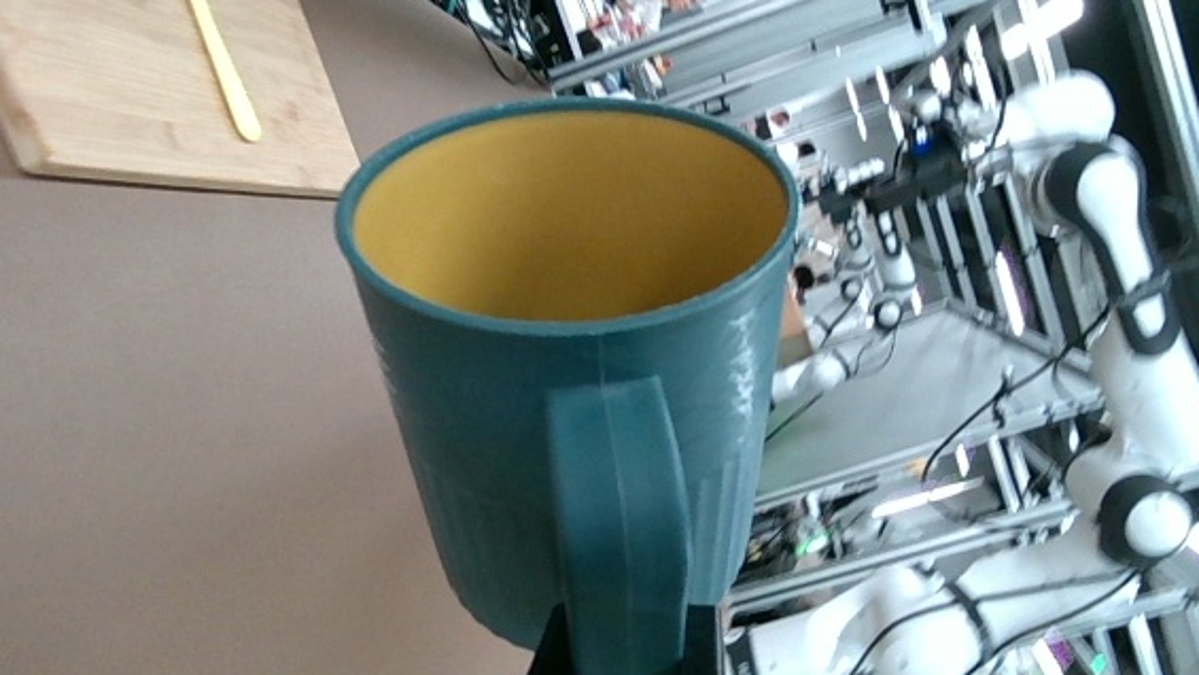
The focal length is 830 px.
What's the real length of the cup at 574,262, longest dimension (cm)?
11.0 cm
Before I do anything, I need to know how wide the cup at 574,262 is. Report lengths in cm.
6.5 cm
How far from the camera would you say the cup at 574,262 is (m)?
0.187 m
